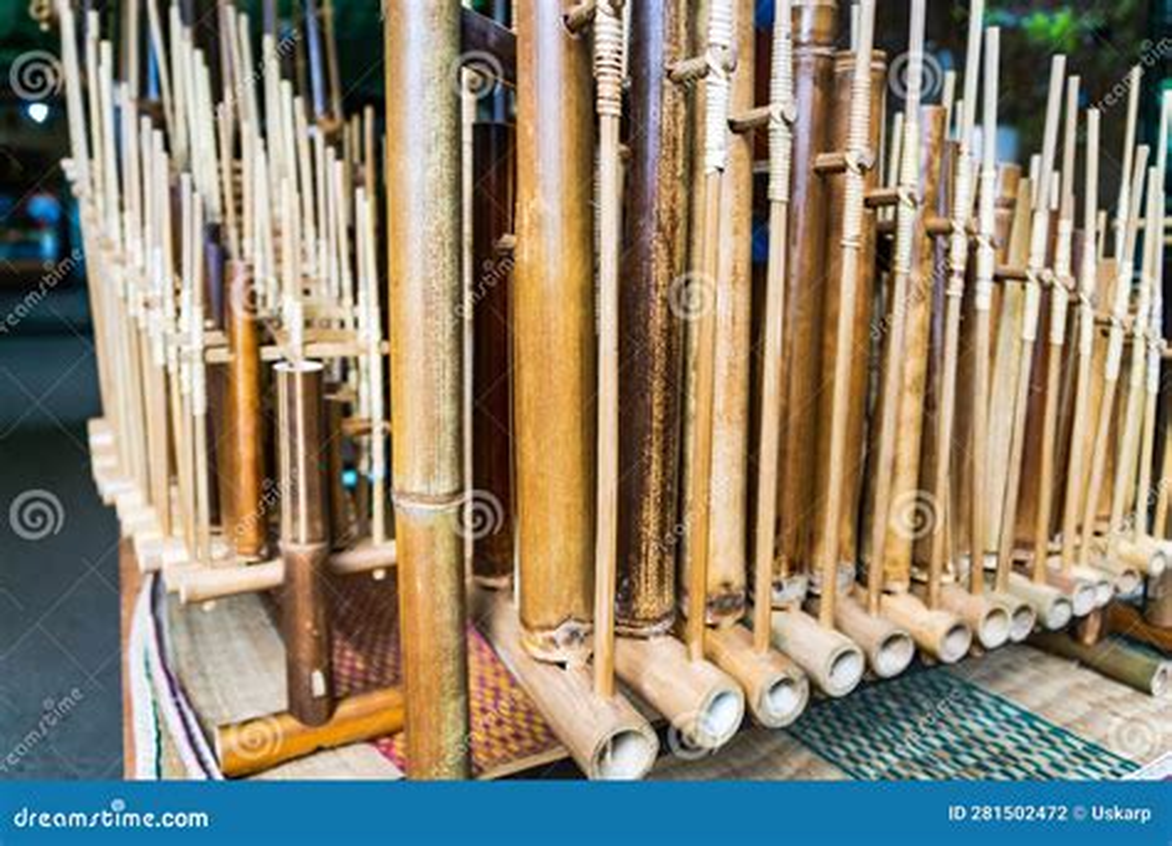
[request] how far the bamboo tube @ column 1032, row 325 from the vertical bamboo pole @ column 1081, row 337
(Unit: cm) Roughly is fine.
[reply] 8 cm
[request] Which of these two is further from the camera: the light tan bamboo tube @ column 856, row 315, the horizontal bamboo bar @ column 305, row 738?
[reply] The horizontal bamboo bar
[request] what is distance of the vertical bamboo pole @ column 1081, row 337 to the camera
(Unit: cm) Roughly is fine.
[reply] 99 cm
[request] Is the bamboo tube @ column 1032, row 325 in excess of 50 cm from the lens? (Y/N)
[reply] Y
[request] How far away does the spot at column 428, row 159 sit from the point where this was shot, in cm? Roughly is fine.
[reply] 72 cm
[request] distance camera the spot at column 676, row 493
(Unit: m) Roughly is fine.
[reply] 0.79 m
